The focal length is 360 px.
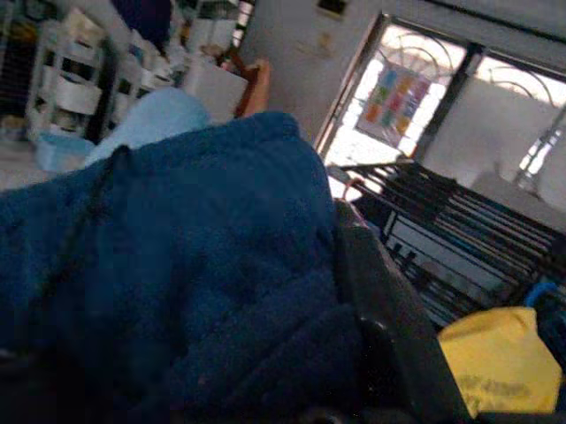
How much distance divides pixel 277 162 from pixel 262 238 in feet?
0.057

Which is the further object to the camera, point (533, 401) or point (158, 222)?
point (533, 401)

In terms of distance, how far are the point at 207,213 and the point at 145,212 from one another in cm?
1.1

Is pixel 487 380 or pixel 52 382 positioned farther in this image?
pixel 487 380

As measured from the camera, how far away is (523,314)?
611mm

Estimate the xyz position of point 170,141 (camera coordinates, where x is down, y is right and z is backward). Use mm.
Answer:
(-13, -22, -69)

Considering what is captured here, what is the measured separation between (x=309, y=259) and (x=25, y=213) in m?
0.053

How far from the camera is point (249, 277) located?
0.206ft

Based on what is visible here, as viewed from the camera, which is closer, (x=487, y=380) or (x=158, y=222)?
(x=158, y=222)

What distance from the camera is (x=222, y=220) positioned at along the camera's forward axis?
2.55 inches

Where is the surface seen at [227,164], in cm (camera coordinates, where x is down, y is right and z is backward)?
(-0.9, -1.1, -7.2)

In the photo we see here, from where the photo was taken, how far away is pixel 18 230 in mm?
65

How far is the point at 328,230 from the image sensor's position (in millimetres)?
72

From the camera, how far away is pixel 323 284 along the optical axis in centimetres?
6.4

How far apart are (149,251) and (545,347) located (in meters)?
0.799

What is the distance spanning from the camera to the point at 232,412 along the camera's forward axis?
2.31 inches

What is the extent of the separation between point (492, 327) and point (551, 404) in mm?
270

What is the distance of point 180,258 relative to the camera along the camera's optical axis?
0.062m

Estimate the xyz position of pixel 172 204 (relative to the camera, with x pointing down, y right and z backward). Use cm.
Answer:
(-0.1, -2.0, -6.5)

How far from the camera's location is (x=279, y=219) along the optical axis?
67 mm

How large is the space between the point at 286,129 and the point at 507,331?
0.692 m
